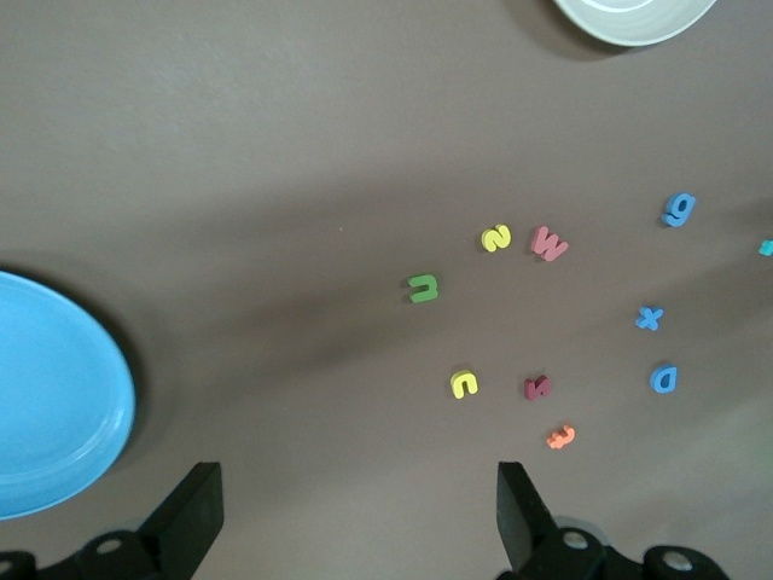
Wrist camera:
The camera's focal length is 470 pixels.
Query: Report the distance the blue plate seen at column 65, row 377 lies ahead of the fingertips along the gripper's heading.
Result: Roughly 18.2 cm ahead of the tips.
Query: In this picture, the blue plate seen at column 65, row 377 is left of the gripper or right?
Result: Easy: left.
